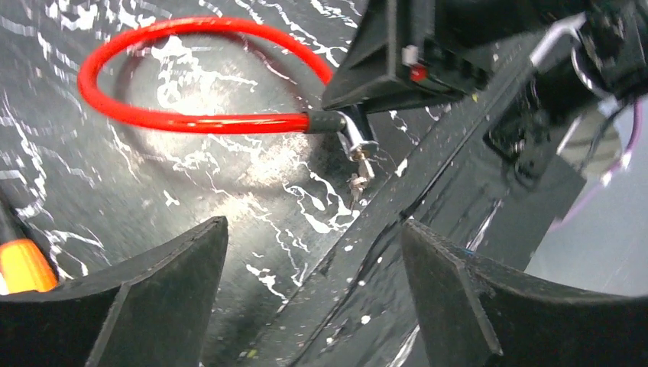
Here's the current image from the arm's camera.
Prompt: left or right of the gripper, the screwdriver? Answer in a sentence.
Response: From the hand's current position, the screwdriver is to the left.

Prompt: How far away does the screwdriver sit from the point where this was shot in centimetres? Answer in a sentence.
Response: The estimated depth of the screwdriver from the camera is 22.9 centimetres.

